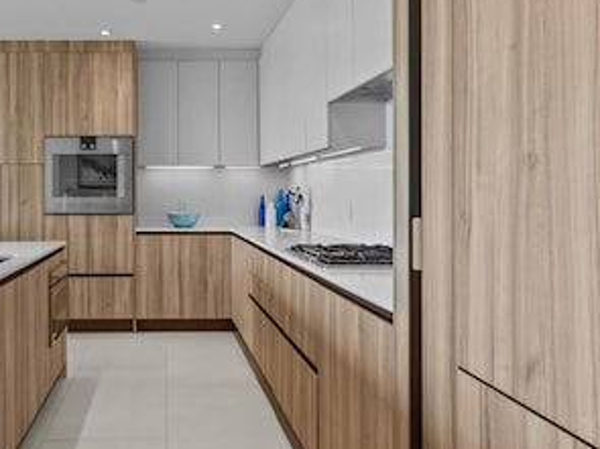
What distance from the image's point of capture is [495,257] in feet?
3.93

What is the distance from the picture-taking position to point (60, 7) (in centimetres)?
377

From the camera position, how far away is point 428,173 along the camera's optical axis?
4.74ft

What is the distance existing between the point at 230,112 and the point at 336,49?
258 cm

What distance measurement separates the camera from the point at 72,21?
13.5 ft

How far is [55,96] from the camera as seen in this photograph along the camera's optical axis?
4.64 metres

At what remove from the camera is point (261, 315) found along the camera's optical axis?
3.59 m

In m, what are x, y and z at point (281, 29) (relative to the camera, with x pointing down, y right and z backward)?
(-1.46, -0.16, -4.41)

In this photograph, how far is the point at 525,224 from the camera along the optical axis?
3.64 feet

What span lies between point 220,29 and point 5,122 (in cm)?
198

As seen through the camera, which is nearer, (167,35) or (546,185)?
(546,185)

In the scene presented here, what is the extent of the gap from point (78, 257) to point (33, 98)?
4.63 feet

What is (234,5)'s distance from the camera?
13.2 ft

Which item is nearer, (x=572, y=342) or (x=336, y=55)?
(x=572, y=342)

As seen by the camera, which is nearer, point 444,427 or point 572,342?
point 572,342

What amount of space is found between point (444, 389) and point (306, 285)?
1.15 metres

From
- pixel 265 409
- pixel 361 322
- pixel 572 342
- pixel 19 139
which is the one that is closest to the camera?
pixel 572 342

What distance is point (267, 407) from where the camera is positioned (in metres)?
3.30

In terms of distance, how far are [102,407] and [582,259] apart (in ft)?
8.99

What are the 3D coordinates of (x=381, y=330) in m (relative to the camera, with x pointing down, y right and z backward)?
(0.28, 0.20, -1.68)

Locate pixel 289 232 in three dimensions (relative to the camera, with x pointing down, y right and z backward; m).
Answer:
(0.06, -0.11, -4.70)

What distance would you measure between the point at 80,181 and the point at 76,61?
1.03 metres

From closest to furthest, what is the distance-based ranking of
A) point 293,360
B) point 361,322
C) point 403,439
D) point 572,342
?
point 572,342, point 403,439, point 361,322, point 293,360
